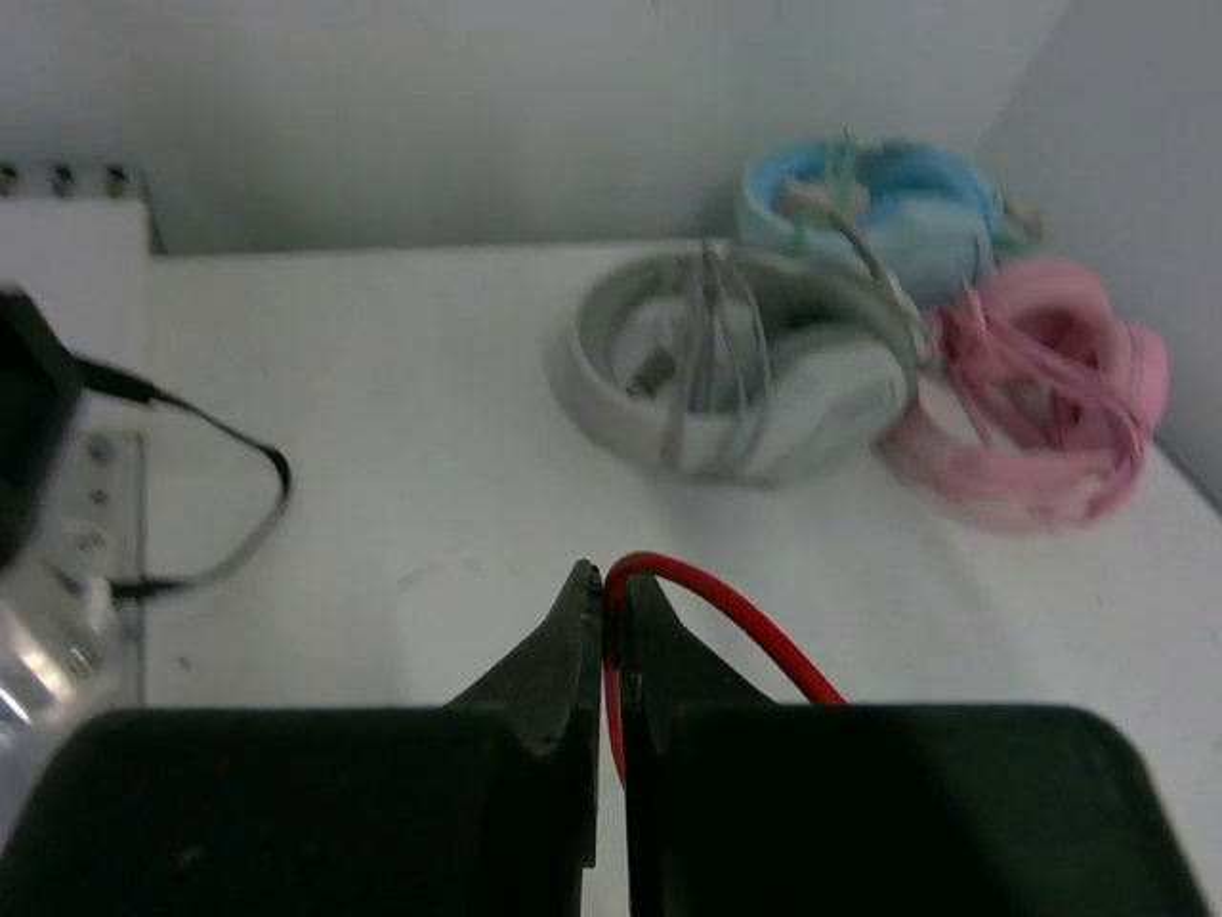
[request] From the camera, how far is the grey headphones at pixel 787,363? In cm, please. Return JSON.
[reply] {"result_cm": 40.7}
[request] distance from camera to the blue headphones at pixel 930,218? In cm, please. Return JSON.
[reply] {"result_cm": 53.4}
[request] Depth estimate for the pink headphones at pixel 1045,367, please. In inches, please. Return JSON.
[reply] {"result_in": 19.5}
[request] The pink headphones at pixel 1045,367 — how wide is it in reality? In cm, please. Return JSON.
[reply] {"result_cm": 14.6}
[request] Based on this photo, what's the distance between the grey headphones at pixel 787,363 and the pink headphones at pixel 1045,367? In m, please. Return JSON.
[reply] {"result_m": 0.211}
